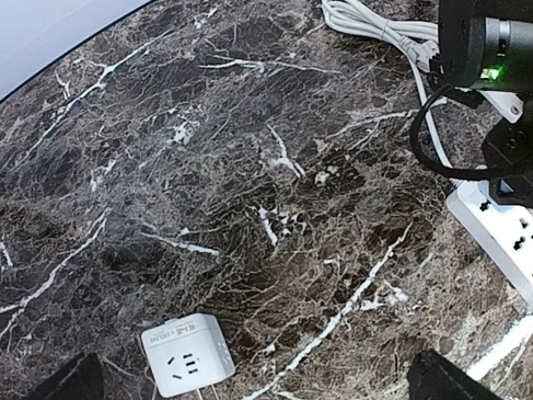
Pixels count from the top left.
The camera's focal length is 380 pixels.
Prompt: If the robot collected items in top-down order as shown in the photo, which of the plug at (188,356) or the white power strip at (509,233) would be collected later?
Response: the plug

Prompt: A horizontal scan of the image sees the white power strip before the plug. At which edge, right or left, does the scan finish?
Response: left

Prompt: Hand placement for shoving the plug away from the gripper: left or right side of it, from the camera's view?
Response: right

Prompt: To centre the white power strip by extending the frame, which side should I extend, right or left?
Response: right

